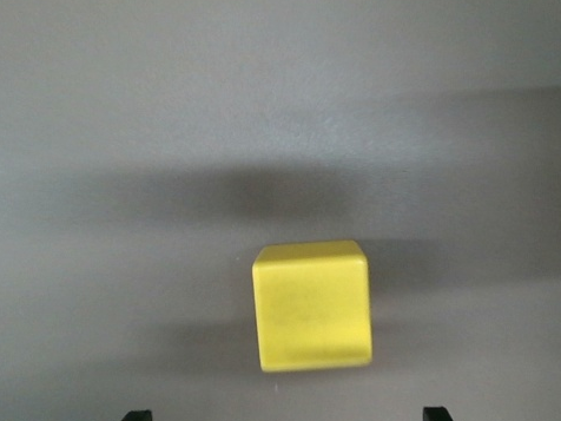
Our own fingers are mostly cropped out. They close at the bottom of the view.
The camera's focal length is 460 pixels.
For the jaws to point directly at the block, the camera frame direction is up.
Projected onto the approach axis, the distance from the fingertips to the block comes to 1.6 inches.
